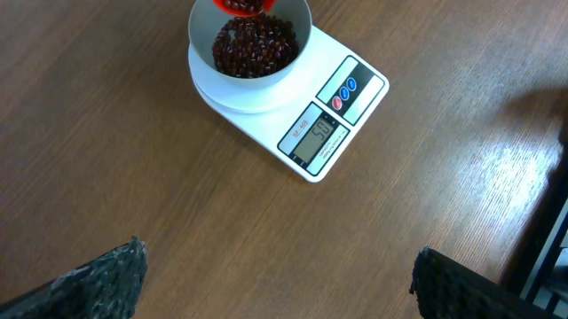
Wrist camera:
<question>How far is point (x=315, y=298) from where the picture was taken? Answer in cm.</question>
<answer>~30.7 cm</answer>
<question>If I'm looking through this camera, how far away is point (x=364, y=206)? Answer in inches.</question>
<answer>~12.8 in</answer>
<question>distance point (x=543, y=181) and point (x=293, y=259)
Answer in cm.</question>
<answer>~29.9 cm</answer>
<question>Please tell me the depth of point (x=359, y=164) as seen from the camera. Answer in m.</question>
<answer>~0.335 m</answer>
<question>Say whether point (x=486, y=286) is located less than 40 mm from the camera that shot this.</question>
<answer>no</answer>
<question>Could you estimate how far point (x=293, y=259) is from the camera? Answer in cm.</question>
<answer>~31.6 cm</answer>
